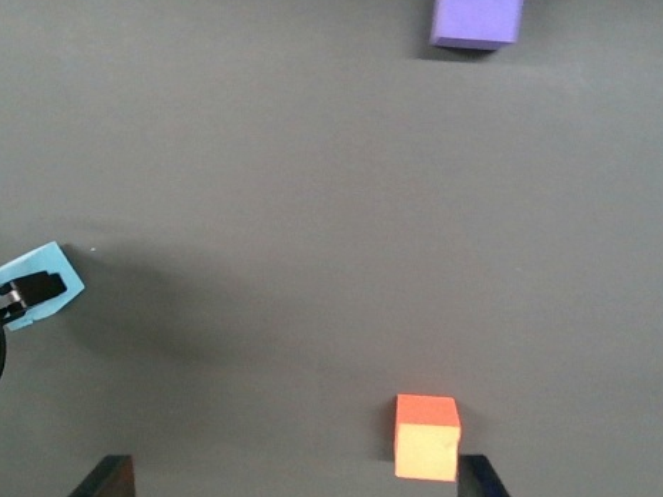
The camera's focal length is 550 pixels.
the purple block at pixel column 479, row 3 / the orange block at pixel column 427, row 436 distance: 38.9 centimetres
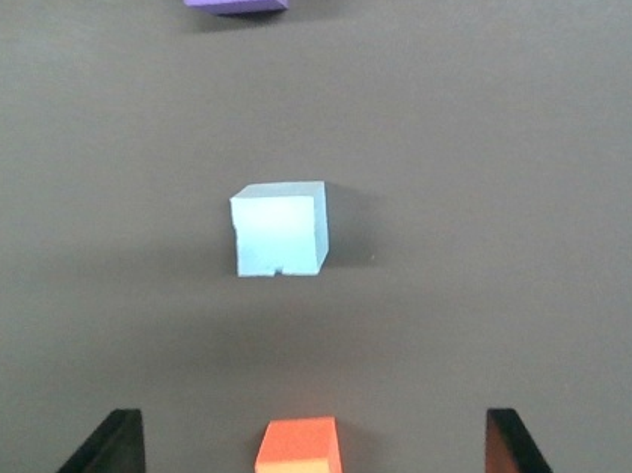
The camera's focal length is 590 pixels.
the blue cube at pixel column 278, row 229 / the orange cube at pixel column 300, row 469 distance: 20.1 centimetres
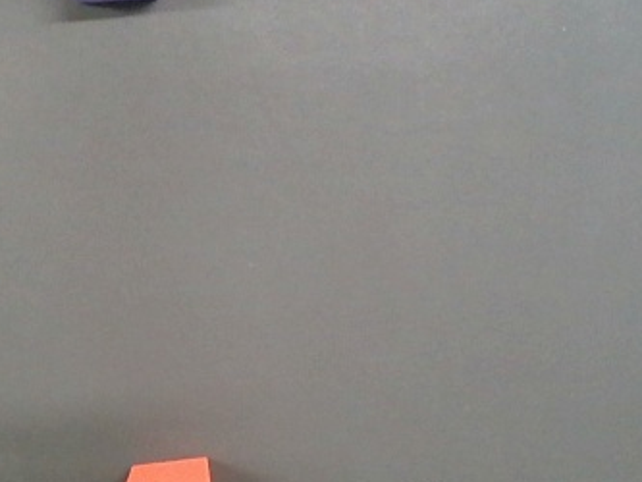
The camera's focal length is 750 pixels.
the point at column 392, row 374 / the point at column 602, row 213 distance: 19.9 centimetres
